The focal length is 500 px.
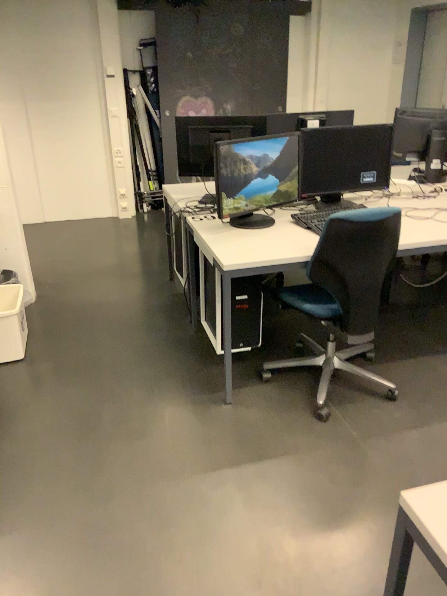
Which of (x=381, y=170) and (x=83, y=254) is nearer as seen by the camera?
(x=381, y=170)

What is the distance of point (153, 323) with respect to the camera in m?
3.17

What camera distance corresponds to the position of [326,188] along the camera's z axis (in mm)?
2789

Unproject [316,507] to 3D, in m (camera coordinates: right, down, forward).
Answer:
(0.35, 0.80, 1.83)

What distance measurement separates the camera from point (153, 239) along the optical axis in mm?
4652

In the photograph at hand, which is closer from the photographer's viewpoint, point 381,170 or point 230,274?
point 230,274

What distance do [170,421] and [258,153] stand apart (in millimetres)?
1397

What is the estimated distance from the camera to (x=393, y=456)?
2.06 m

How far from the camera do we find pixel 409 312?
3291 millimetres

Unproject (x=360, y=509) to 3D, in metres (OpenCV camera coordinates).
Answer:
(0.51, 0.80, 1.82)

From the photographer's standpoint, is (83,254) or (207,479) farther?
(83,254)

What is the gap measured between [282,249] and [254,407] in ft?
2.52

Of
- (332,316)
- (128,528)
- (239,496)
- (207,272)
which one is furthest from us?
(207,272)

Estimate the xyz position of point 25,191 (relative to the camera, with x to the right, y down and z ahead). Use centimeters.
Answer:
(-165, -84, 414)

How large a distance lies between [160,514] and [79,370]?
3.63 feet

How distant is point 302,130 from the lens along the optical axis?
272 centimetres

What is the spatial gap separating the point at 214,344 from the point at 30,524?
1.26 m

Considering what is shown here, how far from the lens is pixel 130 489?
192 centimetres

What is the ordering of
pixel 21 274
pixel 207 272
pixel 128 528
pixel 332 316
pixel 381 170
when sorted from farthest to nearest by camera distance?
1. pixel 21 274
2. pixel 381 170
3. pixel 207 272
4. pixel 332 316
5. pixel 128 528

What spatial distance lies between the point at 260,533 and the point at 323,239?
3.78ft

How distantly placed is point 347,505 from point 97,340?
1742 millimetres

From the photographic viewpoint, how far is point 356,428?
7.33 feet

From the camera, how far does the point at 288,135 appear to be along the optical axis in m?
2.71
